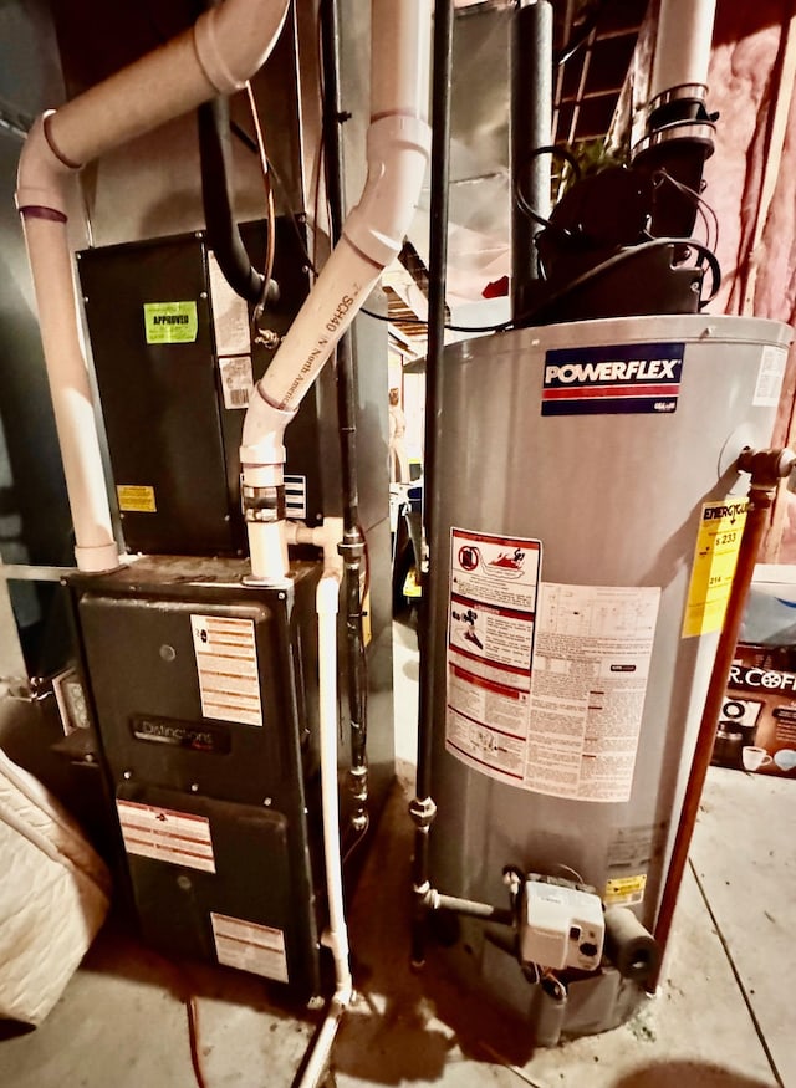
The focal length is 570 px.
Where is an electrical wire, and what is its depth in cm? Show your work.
Pixel: (698, 202)
Endpoints: (661, 168), (718, 244)
Span in the image = √((718 − 661)² + (244 − 168)²) = 95 px
Actual span ≈ 15.1 cm
Depth = focal length × actual span / span in the image = 570 × 15.1 / 95 = 90.6 cm
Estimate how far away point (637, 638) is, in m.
0.842
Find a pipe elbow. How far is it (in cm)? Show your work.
Pixel: (389, 187)
Endpoints: (371, 260), (407, 116)
Span in the image = √((407 − 371)² + (260 − 116)²) = 148 px
Actual span ≈ 19.3 cm
Depth = focal length × actual span / span in the image = 570 × 19.3 / 148 = 74.3 cm
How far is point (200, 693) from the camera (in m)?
0.973
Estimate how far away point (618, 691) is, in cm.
86.1
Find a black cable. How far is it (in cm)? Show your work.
Pixel: (585, 280)
Endpoints: (363, 312), (712, 253)
Span in the image = √((712 − 363)² + (312 − 253)²) = 354 px
Actual span ≈ 50.4 cm
Depth = focal length × actual span / span in the image = 570 × 50.4 / 354 = 81.2 cm
